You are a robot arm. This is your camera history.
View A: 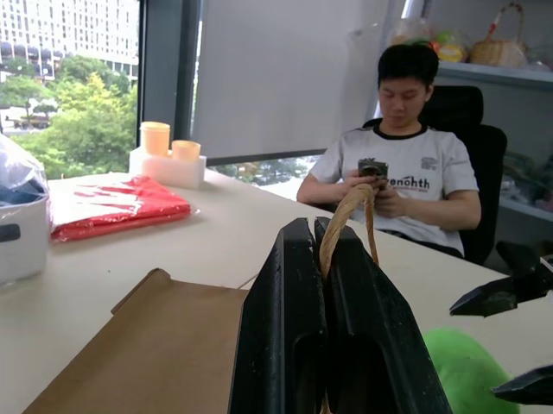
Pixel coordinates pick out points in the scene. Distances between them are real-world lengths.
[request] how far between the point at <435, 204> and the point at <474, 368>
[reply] 75.3 centimeters.
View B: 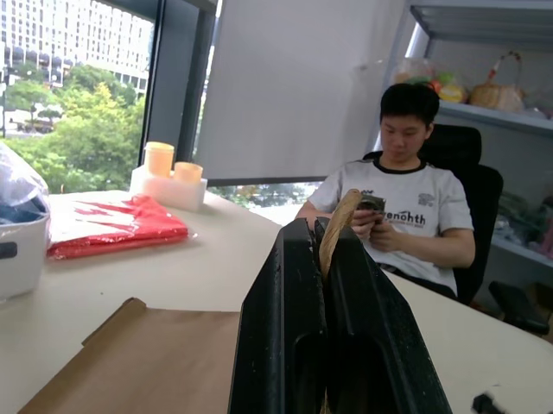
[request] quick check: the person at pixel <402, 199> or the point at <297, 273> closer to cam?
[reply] The point at <297, 273>.
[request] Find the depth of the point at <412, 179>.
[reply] 106.3 centimeters.
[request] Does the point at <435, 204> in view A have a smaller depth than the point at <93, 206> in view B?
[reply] No.
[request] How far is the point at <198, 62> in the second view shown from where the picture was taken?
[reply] 102.8 centimeters.
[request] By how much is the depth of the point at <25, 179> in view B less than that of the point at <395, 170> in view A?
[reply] 63.2 centimeters.
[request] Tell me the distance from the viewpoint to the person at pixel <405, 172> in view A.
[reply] 103.4 centimeters.
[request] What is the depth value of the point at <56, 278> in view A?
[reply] 37.8 centimeters.
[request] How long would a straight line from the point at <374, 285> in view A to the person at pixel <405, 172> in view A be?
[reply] 104.9 centimeters.
